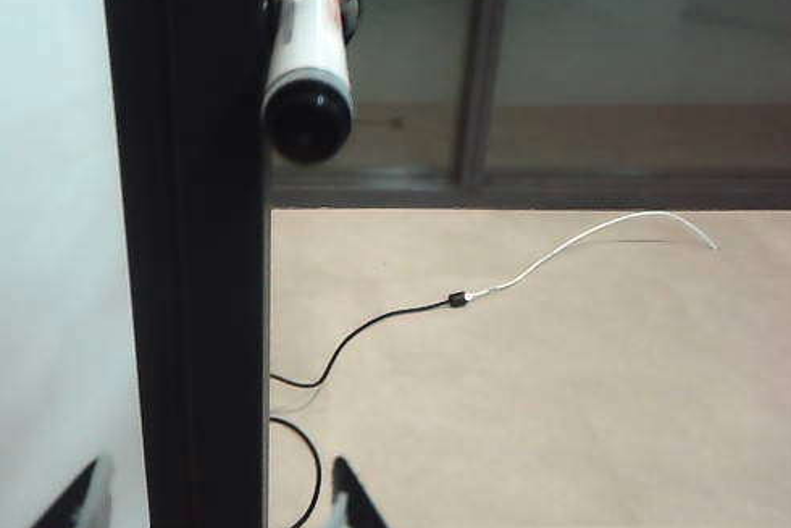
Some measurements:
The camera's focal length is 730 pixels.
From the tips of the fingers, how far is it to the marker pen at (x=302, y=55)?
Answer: 6.9 cm
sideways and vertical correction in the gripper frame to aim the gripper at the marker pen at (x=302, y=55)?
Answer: right by 1.0 cm, up by 3.3 cm
